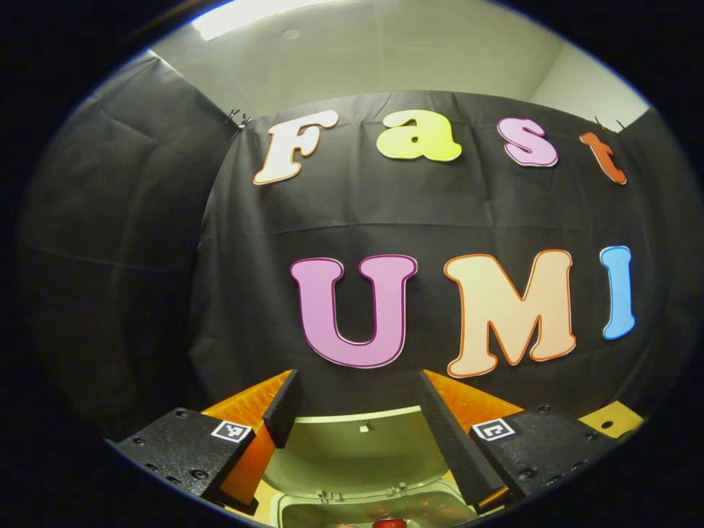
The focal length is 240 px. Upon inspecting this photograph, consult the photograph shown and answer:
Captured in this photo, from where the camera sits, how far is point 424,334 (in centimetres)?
44.5

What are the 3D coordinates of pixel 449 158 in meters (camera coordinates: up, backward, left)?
(0.308, -0.503, -0.243)

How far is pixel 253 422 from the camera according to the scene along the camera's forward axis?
7.5 centimetres

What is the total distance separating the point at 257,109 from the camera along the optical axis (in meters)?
0.81

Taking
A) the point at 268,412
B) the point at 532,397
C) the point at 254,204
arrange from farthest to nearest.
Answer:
the point at 254,204, the point at 532,397, the point at 268,412

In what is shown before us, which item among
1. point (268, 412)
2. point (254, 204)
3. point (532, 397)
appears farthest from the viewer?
point (254, 204)

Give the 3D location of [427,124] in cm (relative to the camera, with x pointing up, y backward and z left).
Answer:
(46.1, -54.0, -21.4)

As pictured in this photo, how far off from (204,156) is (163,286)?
0.47 m

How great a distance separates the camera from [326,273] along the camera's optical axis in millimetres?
517

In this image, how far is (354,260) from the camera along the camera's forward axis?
19.78 inches

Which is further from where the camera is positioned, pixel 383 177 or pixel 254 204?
pixel 254 204

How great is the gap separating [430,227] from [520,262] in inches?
8.69

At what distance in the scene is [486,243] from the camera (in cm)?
43.8

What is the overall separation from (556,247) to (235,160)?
998 mm

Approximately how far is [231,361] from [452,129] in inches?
38.62

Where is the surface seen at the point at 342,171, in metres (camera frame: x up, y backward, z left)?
(0.270, -0.558, 0.025)

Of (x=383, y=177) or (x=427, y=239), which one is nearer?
(x=427, y=239)

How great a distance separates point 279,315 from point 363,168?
0.47 m

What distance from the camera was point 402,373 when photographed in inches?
17.88

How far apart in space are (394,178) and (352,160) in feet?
0.43

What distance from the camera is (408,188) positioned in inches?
19.95

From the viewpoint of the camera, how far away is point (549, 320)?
364 mm

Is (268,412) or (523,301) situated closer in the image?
(268,412)
